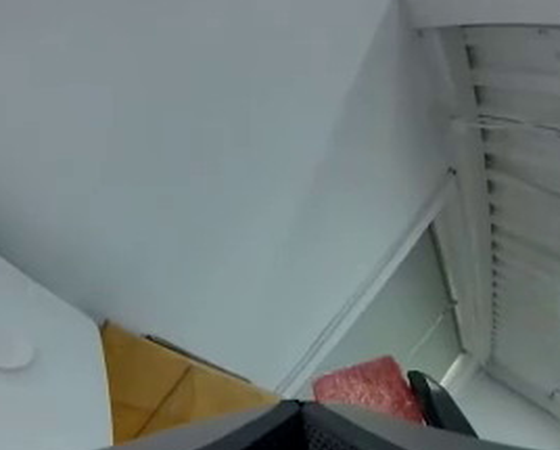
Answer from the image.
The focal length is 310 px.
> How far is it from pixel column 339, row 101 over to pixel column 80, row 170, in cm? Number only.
92.4
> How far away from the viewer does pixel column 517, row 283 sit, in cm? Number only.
252.0
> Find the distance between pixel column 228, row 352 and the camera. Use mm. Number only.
1283
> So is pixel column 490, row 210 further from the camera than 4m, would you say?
No.
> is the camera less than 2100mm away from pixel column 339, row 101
Yes.
